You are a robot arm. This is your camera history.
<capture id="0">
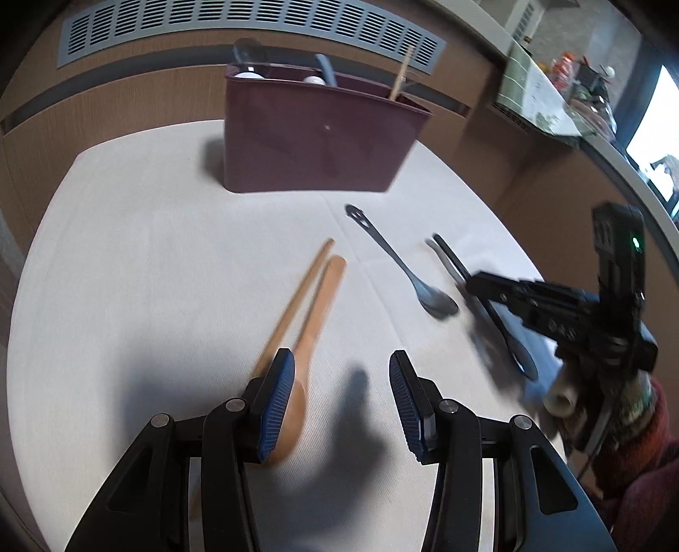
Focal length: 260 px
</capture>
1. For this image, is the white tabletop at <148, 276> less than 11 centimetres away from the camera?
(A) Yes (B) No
B
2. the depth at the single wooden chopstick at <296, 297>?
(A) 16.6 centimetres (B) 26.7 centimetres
A
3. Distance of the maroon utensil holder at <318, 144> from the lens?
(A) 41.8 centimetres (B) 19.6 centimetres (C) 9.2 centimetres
B
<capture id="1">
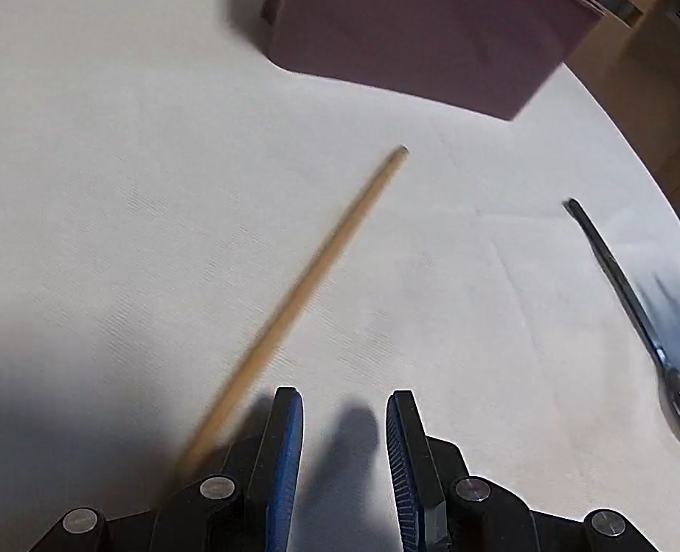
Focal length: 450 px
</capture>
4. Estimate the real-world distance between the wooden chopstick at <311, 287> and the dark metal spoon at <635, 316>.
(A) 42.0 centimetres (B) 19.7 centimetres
B
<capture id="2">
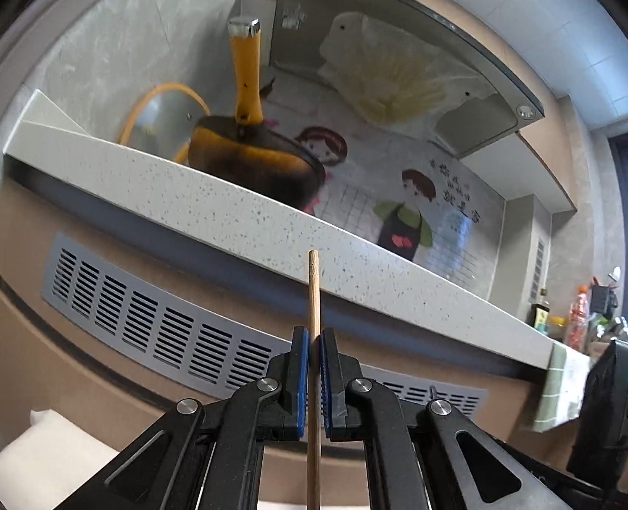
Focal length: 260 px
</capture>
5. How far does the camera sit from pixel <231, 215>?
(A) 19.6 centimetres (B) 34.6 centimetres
A
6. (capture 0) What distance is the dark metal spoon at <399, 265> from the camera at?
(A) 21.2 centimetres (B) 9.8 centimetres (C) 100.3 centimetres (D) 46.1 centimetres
A
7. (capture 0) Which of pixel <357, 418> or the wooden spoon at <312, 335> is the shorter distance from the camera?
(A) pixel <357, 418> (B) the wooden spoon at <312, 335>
A
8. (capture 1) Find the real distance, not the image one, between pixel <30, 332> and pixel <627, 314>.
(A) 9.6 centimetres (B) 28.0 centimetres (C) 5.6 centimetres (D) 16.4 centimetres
B
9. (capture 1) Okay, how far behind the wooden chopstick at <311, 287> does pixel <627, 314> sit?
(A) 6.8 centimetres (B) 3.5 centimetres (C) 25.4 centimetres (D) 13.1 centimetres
A
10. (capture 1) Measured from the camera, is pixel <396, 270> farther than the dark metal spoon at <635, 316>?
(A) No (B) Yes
A
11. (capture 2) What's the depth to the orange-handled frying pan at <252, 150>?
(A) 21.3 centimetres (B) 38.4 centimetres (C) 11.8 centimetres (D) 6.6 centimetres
B
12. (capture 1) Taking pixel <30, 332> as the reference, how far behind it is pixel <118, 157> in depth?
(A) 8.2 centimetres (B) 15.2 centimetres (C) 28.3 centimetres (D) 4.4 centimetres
D
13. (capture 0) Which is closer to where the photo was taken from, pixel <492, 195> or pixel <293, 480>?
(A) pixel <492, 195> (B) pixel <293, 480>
B
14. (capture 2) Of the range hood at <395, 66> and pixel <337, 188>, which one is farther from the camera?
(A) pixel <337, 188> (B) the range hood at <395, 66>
A
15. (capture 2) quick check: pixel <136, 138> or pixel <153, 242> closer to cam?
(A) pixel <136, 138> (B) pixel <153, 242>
B
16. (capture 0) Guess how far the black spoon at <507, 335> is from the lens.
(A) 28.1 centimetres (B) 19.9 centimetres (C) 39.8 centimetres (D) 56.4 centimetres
B
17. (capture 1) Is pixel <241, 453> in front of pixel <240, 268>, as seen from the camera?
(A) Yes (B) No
A
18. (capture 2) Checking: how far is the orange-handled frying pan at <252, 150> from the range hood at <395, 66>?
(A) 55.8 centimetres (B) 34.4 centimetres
A
